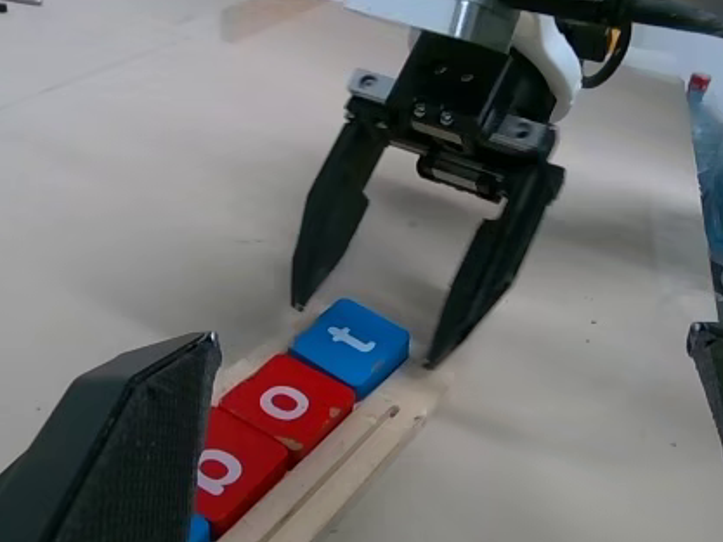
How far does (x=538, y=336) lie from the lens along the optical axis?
0.878 ft

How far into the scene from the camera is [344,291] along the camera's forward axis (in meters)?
0.28

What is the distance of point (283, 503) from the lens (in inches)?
7.26

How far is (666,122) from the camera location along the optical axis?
0.57 m

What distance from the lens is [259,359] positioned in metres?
0.23

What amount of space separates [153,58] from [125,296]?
0.947 feet

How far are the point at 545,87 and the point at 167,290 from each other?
6.13 inches

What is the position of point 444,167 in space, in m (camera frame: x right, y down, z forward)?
(0.031, -0.038, 0.252)

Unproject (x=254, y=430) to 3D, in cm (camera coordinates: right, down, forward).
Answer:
(-3.1, 4.6, 19.5)

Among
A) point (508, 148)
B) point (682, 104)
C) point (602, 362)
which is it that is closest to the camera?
point (508, 148)

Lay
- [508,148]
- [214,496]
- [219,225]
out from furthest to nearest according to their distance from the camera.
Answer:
[219,225], [508,148], [214,496]

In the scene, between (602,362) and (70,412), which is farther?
(602,362)

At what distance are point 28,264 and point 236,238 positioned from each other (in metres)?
0.08

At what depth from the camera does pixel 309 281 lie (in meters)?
0.26

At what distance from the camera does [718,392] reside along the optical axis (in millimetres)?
92

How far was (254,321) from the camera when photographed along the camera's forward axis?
0.25 meters

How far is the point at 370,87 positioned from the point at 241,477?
13.9cm

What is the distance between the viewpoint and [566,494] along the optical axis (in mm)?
200

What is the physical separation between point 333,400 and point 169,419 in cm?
12.9

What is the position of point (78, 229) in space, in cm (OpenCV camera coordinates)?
(-11.7, -1.7, 29.0)

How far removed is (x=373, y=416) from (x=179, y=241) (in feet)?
0.41

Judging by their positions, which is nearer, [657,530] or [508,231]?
[657,530]

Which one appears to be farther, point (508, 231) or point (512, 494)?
point (508, 231)
